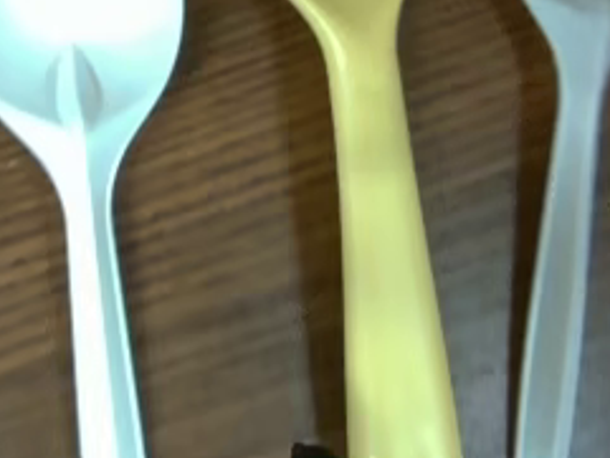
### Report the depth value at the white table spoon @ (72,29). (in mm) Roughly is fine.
About 127mm.

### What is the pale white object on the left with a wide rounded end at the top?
A white spoon

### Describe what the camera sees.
Three utensils lie side by side on a brown surface with a wood-like grain. The middle one has a pale yellow handle, and the ones on either side are whitish. The view is close up and a little blurry, so parts of them are cut off by the edges.

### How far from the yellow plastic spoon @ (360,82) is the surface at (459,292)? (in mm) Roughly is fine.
About 49mm.

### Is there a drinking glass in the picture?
No, there is no drinking glass in view.

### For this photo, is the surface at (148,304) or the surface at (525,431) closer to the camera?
The surface at (148,304).

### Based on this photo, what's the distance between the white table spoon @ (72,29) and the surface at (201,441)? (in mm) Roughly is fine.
About 81mm.

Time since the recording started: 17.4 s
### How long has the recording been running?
17.4 seconds

